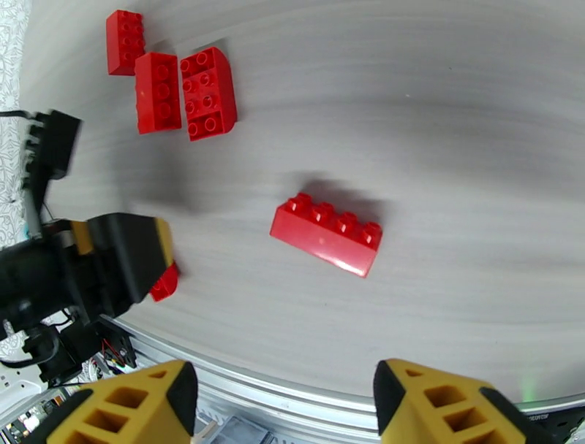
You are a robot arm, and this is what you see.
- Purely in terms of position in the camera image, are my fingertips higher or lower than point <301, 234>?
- lower
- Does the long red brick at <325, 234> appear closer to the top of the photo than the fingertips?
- yes
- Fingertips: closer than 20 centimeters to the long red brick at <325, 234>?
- yes
